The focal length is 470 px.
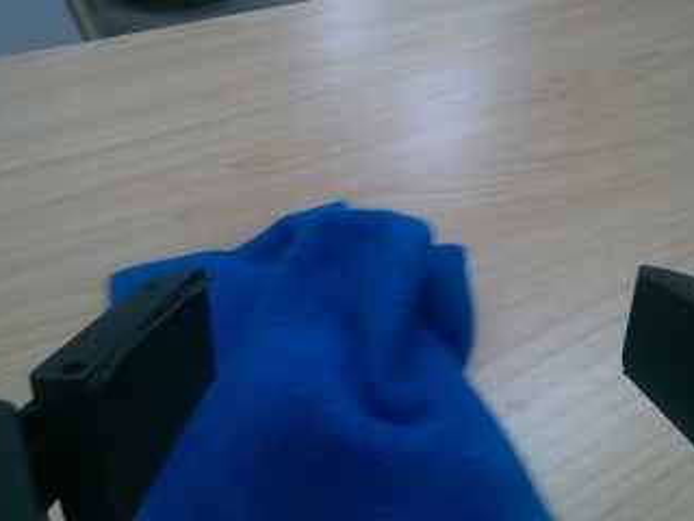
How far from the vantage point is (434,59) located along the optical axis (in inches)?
13.19

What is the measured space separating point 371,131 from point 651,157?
0.16m

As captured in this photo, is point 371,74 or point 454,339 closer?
point 454,339

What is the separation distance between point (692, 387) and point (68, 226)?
25.4cm

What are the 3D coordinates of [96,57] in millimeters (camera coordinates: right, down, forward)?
(-177, -144, 339)

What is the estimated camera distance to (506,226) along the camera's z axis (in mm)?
231

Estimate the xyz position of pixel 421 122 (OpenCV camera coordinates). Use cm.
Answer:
(4.6, -8.4, 28.7)

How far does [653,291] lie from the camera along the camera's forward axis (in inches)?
3.30

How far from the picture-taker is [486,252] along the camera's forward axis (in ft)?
0.72

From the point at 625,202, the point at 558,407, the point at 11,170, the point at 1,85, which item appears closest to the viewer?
the point at 558,407

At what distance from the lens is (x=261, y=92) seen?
309 millimetres

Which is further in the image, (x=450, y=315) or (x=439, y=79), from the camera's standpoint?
(x=439, y=79)

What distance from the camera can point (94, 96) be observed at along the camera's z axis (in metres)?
0.31

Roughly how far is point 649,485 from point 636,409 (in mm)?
27

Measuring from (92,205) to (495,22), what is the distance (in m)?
0.32

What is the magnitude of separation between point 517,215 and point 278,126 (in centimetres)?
14.9

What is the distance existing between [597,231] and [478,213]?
0.194 feet

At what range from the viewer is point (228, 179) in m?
0.26

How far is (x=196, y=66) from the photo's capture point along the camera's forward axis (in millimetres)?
331

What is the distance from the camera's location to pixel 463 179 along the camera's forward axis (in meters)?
0.25

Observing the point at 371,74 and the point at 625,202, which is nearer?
the point at 625,202

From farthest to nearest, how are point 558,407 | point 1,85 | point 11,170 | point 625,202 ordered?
point 1,85
point 11,170
point 625,202
point 558,407

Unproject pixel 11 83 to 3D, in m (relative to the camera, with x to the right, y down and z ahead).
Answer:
(-0.220, -0.117, 0.318)
